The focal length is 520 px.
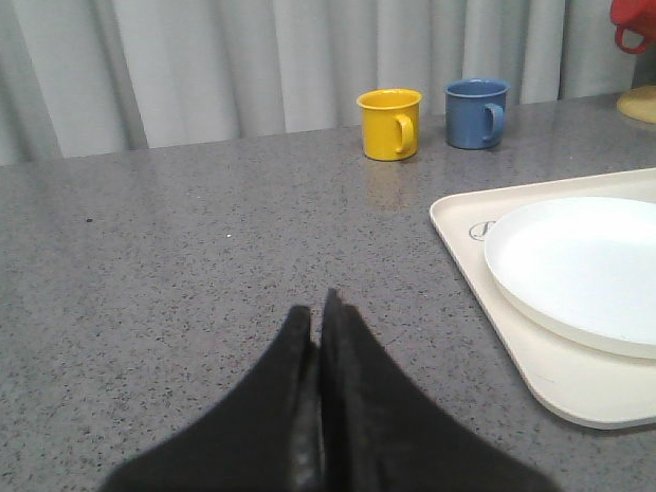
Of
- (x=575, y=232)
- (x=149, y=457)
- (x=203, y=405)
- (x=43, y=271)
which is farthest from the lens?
(x=43, y=271)

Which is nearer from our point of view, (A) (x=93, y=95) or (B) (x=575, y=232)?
(B) (x=575, y=232)

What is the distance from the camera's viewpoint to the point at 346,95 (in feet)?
2.417

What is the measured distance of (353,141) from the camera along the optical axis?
69.4 centimetres

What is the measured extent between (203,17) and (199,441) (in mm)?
681

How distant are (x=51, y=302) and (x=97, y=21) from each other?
1.355ft

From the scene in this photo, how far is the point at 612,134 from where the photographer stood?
62.8 centimetres

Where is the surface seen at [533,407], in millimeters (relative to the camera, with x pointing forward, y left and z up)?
(299, -116, -91)

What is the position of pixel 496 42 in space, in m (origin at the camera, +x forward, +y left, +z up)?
(0.714, -0.234, 0.282)

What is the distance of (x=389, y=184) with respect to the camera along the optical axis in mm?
564

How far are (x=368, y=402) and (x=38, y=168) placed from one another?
2.477 ft

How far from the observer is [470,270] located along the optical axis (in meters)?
0.411

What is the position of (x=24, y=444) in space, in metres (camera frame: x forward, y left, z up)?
(0.309, 0.177, -0.116)

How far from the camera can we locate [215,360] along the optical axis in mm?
353

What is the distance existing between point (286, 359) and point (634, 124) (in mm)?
701

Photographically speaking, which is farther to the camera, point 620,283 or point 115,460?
point 620,283

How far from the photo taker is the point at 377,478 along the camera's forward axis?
0.064 m

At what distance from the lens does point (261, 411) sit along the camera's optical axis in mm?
76

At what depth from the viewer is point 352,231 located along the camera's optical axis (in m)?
0.485

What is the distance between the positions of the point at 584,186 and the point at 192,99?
0.501m

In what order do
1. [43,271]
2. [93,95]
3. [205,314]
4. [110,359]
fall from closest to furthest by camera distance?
1. [110,359]
2. [205,314]
3. [43,271]
4. [93,95]

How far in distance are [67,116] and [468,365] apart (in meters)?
0.631

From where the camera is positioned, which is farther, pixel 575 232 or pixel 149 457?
pixel 575 232
